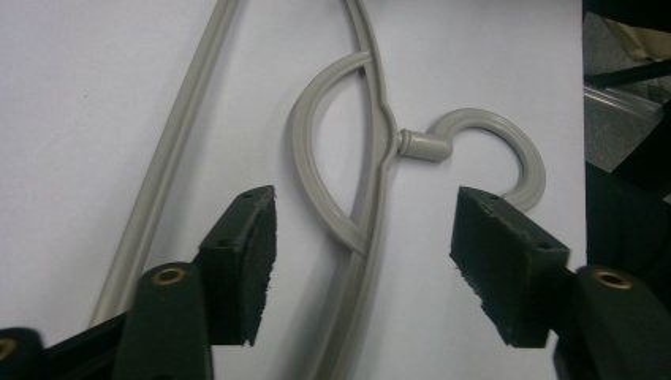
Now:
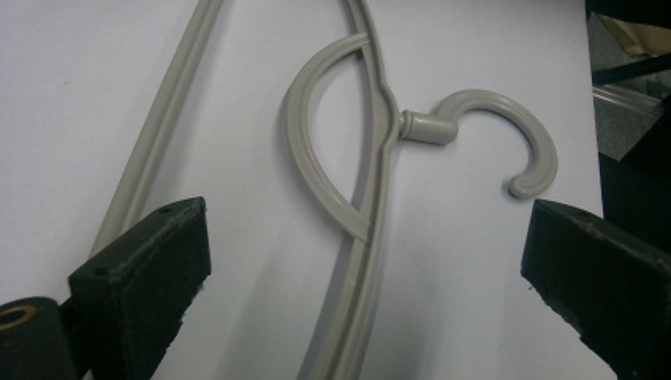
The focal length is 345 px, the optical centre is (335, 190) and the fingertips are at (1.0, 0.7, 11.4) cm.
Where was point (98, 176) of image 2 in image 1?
[118, 188]
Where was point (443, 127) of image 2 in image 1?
[439, 146]
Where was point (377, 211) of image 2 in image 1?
[374, 226]
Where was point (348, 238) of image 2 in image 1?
[346, 250]
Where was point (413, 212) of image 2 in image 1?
[408, 227]
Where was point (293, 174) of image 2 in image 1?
[297, 188]
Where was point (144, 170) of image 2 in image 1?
[160, 184]
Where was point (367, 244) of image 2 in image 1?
[364, 257]
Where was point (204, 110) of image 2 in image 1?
[215, 124]
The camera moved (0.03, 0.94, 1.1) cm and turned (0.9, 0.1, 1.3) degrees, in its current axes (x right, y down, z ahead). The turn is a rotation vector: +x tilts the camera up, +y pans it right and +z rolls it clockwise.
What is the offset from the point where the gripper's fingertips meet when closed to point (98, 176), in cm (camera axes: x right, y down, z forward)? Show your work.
In image 1: (118, 188)
Lens distortion: small
Without the rotation = (118, 188) rotated by (-0.9, -0.1, -1.3) degrees = (117, 198)
Parallax in y = 198 - 176 = 22 px
Pixels from centre = 198 - 190 = 8 px
Depth = (focal length * move down - pixels from centre * move ahead) / parallax = (345 * 0.94 - 8 * 1.1) / 22 = (324.3 - 8.8) / 22 = 315.5 / 22 = 14.3 cm
Right of the camera = (x - centre x) * depth / focal length = (98 - 335) * 14.3 / 345 = -9.8 cm
Down from the camera = (y - centre y) * depth / focal length = (176 - 190) * 14.3 / 345 = -0.6 cm
From the fingertips = (right, down, depth) - fingertips = (-9.8, -0.6, 14.3) - (1.0, 0.7, 11.4) = (-10.8, -1.3, 2.9) cm
Would the fingertips close on that exact spot? no
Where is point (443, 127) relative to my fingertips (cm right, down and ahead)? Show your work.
In image 1: (439, 146)
Lens distortion: small
Without the rotation = (439, 146) rotated by (-0.9, -0.1, -1.3) degrees = (437, 149)
Parallax in y = 149 - 127 = 22 px
Pixels from centre = 149 - 190 = -41 px
Depth = (focal length * move down - pixels from centre * move ahead) / parallax = (345 * 0.94 - (-41) * 1.1) / 22 = (324.3 - (-45.1)) / 22 = 369.4 / 22 = 16.8 cm
Right of the camera = (x - centre x) * depth / focal length = (443 - 335) * 16.8 / 345 = 5.3 cm
Down from the camera = (y - centre y) * depth / focal length = (127 - 190) * 16.8 / 345 = -3.1 cm
From the fingertips = (right, down, depth) - fingertips = (5.3, -3.1, 16.8) - (1.0, 0.7, 11.4) = (4.3, -3.8, 5.4) cm
Would the fingertips close on that exact spot? no
